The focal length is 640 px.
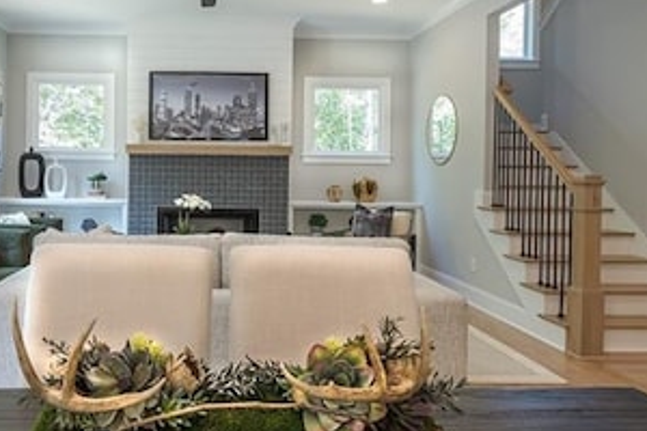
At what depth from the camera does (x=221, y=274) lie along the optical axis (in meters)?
3.00

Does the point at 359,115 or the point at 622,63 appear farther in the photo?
the point at 359,115

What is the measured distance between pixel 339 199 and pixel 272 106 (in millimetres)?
1350

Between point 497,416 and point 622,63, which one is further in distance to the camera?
point 622,63

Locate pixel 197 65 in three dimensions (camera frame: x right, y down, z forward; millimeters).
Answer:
(-1355, -1595, 6580)

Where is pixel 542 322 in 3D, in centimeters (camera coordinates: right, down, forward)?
(150, 74, 495)

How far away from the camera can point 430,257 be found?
711cm

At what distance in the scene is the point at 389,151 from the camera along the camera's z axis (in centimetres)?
757

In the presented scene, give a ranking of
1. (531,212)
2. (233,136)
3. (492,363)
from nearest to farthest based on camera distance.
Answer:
(492,363), (531,212), (233,136)

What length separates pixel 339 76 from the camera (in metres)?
7.44

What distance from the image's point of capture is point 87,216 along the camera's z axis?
6.95 meters

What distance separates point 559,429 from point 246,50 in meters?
5.84

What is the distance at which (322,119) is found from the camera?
744 centimetres

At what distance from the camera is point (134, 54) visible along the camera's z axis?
6.49m

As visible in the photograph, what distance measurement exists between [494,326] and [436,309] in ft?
8.20

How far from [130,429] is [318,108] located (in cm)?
671

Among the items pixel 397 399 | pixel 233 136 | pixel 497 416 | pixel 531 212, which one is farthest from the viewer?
pixel 233 136

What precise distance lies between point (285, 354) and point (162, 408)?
0.68 m

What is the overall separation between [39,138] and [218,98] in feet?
7.22

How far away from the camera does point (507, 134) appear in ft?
19.0

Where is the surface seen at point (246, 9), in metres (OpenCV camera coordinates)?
(-0.78, -2.05, 6.20)

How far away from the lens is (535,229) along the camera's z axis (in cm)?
548

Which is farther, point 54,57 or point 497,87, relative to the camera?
point 54,57
